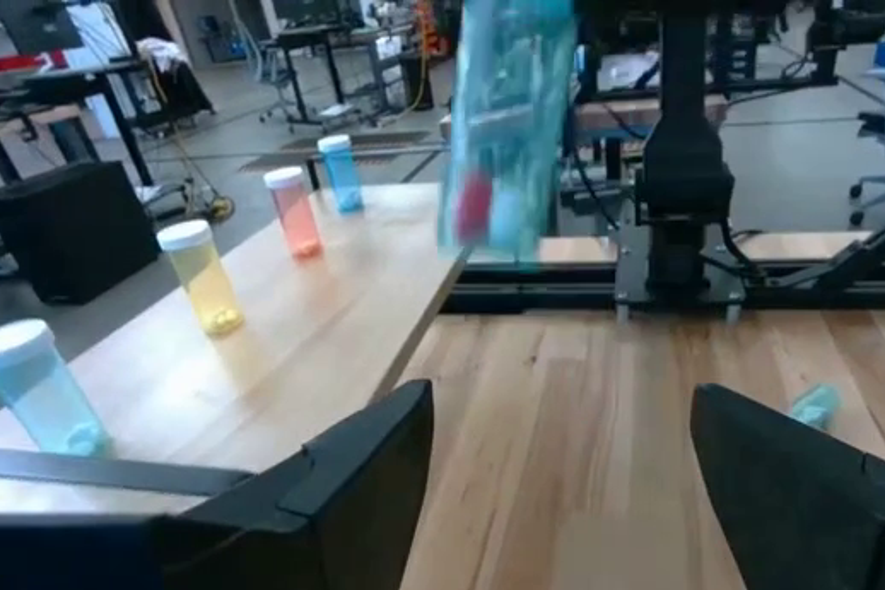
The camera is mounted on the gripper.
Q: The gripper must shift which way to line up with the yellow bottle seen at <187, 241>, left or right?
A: left
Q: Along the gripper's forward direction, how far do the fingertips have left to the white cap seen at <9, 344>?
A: 9.4 centimeters
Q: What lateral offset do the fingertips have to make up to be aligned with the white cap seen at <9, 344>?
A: left by 20.6 centimeters
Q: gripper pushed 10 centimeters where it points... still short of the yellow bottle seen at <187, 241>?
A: yes
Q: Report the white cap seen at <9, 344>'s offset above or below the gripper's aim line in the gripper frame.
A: down by 2.7 centimeters
